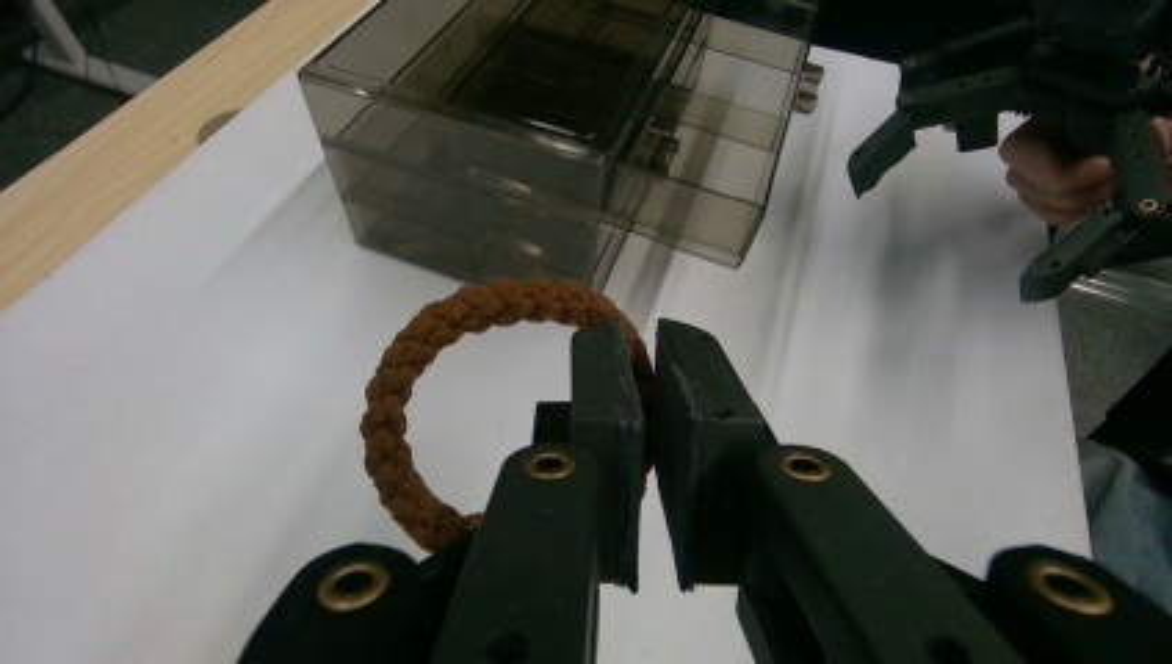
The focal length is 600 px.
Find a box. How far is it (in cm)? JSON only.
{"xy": [543, 128], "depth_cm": 22.8}
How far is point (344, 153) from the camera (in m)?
0.267
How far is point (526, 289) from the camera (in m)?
0.098
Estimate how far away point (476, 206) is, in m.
0.266
